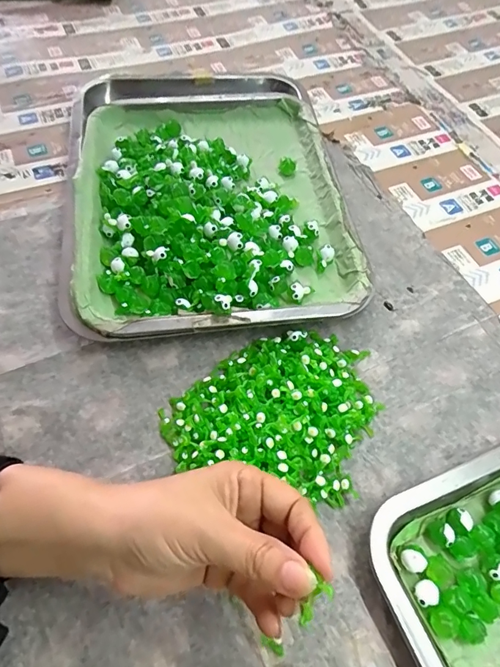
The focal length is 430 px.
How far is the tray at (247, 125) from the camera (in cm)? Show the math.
Edges: (58, 270), (370, 270)
Real size ≈ 30.9 cm
Size in the image = 370 − 58 = 312 px
Distance from the camera = focal length × real size / size in the image = 430 × 30.9 / 312 = 42.6 cm
